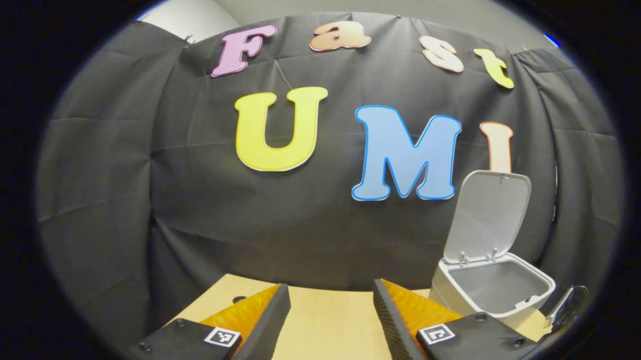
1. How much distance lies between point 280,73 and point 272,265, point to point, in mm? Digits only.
794
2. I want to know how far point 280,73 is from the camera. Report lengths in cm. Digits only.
63.2
